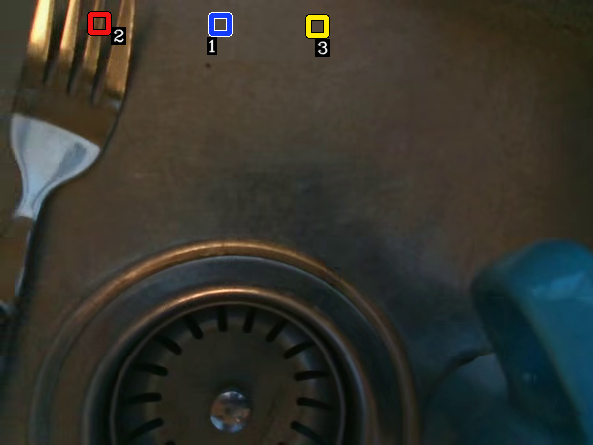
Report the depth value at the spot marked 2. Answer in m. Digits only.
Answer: 0.142
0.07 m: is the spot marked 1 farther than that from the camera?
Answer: yes
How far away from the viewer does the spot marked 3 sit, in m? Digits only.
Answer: 0.151
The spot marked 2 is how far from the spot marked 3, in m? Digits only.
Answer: 0.056
